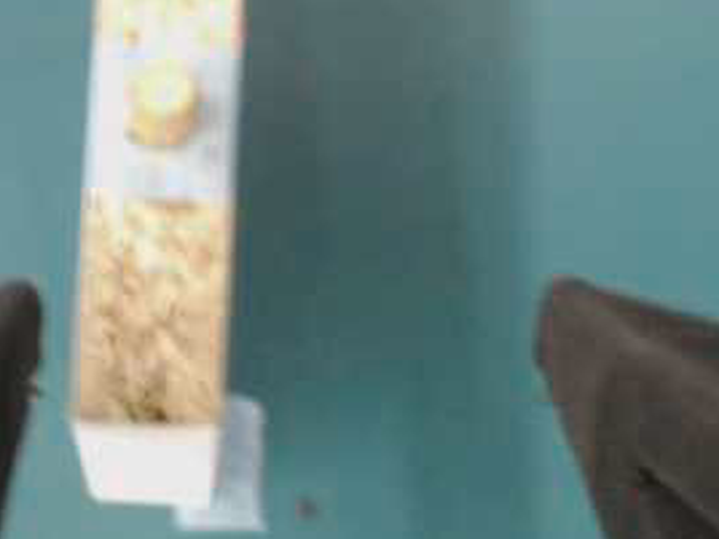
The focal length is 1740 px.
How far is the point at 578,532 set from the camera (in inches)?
9.48

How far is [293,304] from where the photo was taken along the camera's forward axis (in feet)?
0.82

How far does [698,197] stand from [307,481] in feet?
0.24

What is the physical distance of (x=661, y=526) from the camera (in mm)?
139

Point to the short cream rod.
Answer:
(162, 105)

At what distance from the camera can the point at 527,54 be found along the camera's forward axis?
0.27m

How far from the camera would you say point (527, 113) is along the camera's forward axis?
0.873 feet

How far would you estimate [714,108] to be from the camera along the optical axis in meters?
0.27

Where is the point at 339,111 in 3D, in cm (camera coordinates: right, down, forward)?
(-0.3, -2.4, 26.1)

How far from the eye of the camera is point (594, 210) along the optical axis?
0.26 metres

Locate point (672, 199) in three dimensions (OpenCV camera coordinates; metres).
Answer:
(0.045, -0.010, 0.262)

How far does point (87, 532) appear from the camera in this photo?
23.5cm

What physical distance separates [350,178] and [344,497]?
0.156 feet
